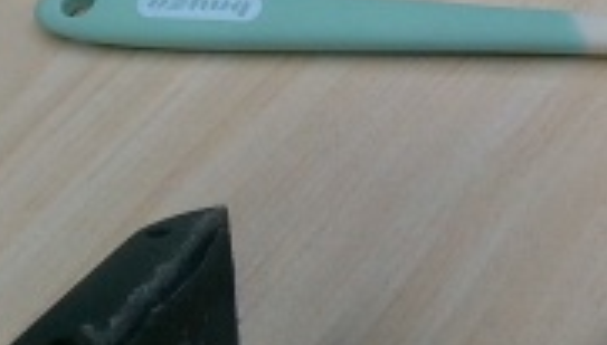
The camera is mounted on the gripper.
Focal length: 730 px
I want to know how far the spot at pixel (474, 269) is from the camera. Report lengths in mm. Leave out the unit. 125
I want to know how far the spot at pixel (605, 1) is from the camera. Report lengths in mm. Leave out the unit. 149
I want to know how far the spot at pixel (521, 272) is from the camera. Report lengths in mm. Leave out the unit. 124
